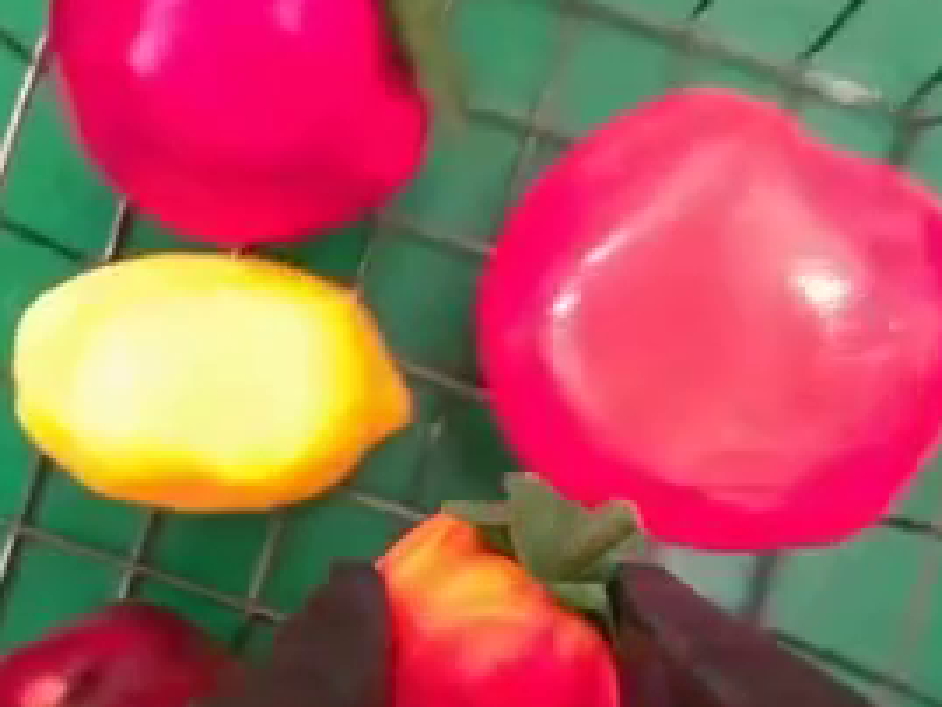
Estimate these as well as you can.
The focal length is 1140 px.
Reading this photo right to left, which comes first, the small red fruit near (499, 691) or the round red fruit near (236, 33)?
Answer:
the small red fruit
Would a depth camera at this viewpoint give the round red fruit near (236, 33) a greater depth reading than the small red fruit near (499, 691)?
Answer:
yes
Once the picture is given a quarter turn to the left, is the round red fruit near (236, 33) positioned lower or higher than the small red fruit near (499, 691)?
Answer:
lower
